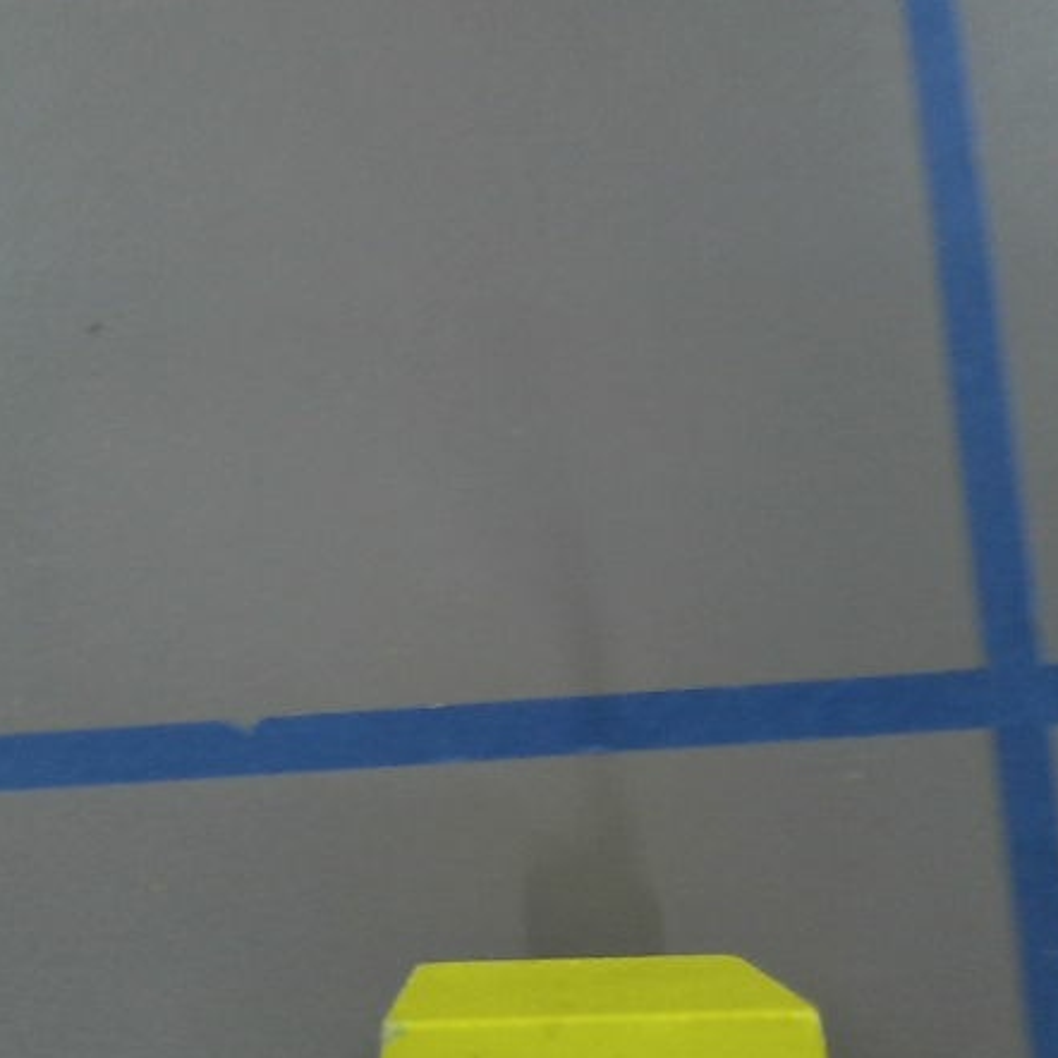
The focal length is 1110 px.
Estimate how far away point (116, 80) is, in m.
0.224
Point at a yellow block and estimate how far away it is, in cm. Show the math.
Location: (659, 1037)
Edges: (384, 1038), (822, 1038)
Size in pixels = 822 - 384 = 438 px
True size ≈ 5.0 cm
Depth = focal length × true size / size in pixels = 1110 × 5.0 / 438 = 12.7 cm
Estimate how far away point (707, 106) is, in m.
0.211
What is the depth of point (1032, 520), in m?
0.191
